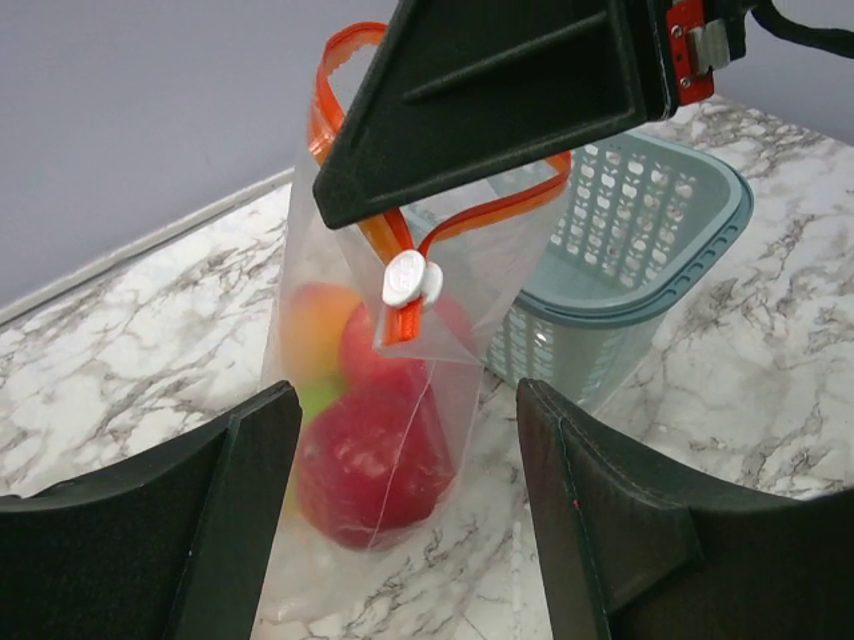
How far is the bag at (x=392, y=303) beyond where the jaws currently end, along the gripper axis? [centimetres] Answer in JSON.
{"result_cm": 1.3}

